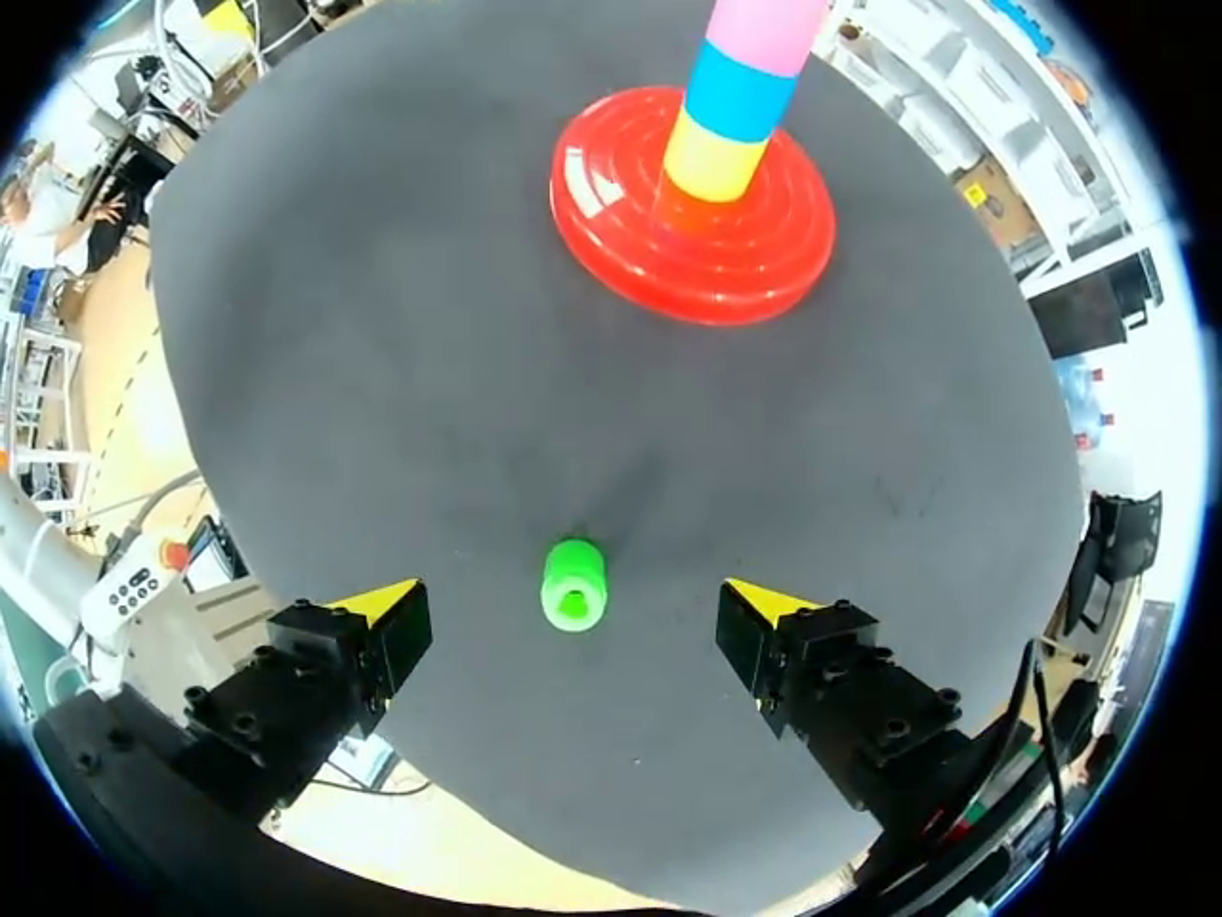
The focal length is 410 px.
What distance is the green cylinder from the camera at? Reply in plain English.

It's roughly 5.6 inches from the lens.

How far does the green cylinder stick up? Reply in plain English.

Its top is 2.1 inches up.

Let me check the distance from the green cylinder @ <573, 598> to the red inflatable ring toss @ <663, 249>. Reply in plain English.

6.2 inches

